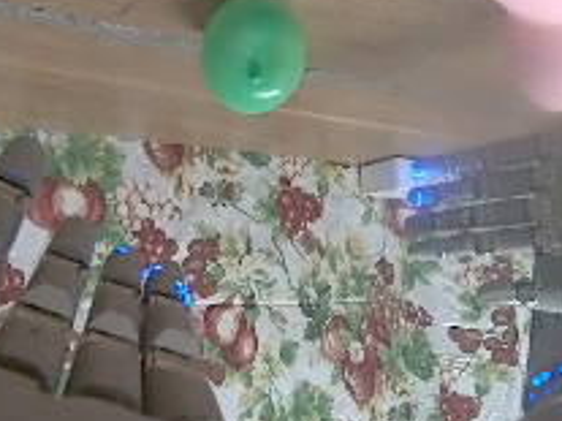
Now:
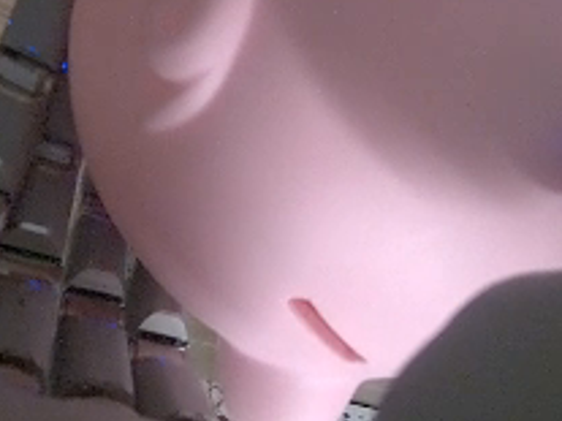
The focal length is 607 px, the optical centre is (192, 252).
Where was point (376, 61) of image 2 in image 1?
out of view
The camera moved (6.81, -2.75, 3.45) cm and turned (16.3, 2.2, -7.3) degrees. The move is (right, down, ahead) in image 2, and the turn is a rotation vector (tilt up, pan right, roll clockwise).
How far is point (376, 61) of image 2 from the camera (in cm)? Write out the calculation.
Same point in image 1: out of view, so can't triangulate
Depth ≈ 8.5 cm
